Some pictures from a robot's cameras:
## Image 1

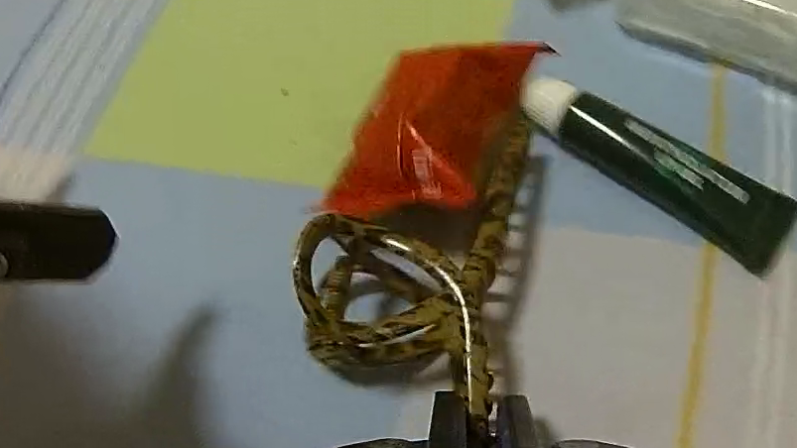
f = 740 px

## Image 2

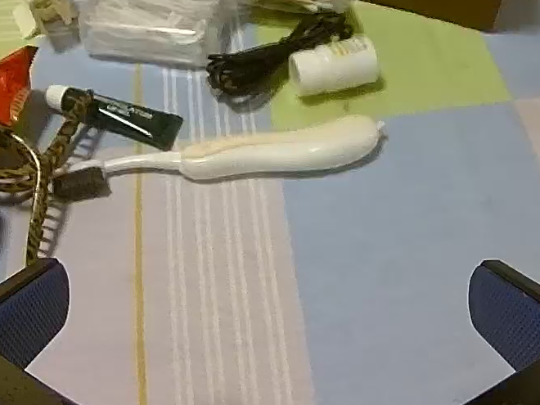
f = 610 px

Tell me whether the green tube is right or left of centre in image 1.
right

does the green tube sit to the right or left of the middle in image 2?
left

